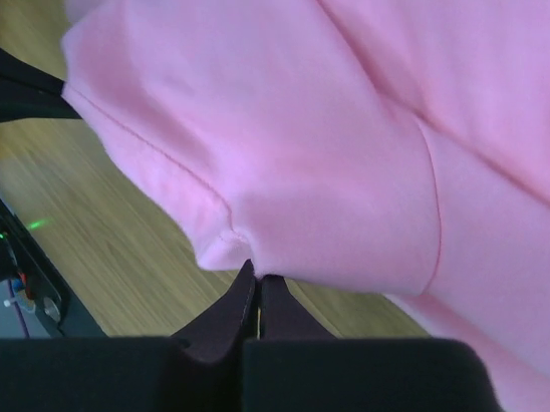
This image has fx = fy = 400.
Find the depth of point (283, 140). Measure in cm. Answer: 16.0
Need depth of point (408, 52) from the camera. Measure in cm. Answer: 13.4
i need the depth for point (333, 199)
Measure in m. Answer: 0.150
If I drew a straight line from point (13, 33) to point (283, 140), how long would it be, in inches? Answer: 9.8
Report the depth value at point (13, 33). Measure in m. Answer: 0.285
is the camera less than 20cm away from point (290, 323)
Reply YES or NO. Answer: YES
